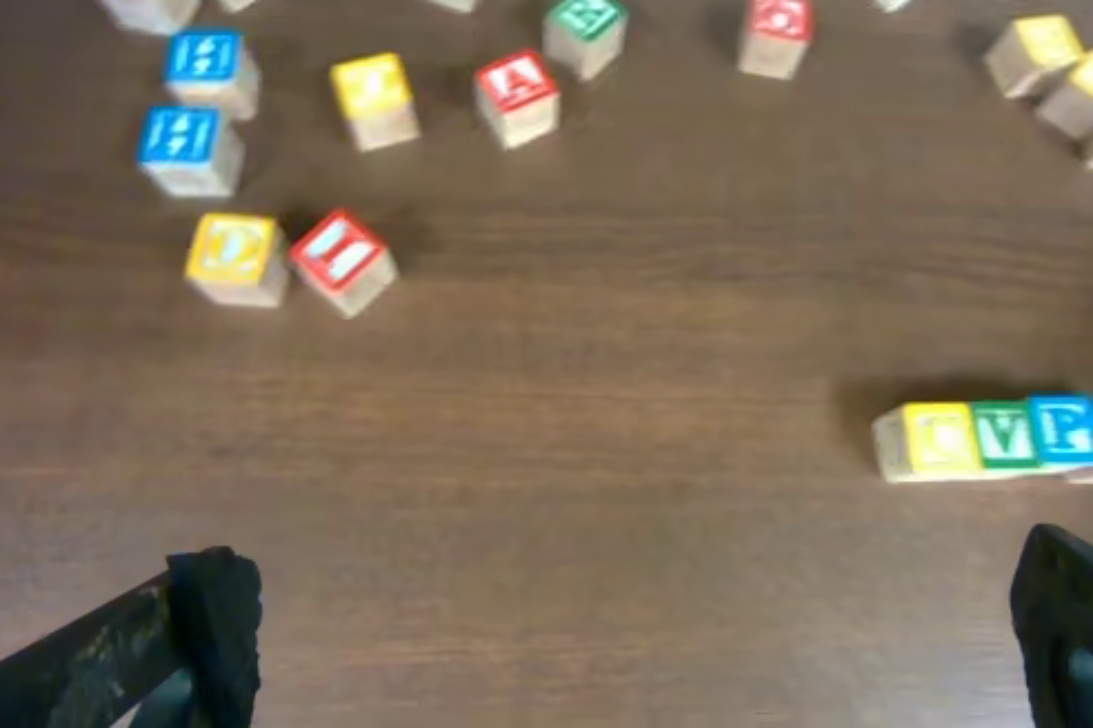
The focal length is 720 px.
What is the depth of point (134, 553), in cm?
28.8
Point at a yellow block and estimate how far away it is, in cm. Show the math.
Location: (236, 238)
Endpoints: (191, 245), (271, 253)
Size in pixels = √((271 − 191)² + (253 − 245)²) = 80 px
True size ≈ 3.4 cm
Depth = focal length × true size / size in pixels = 720 × 3.4 / 80 = 30.6 cm
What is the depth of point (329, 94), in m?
0.373
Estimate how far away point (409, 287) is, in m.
0.341
